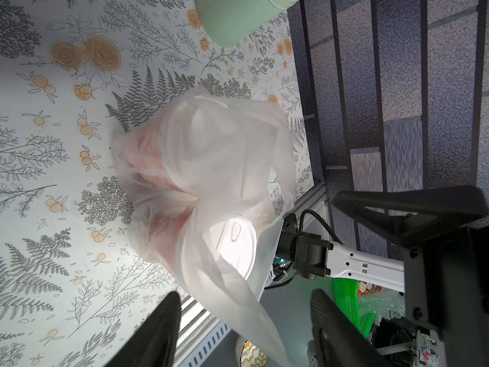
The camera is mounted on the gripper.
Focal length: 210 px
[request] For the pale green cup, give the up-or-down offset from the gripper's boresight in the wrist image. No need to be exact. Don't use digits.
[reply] sixteen centimetres up
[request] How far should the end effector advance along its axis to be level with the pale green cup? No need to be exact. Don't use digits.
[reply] thirty-five centimetres
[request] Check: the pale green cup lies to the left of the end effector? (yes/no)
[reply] yes
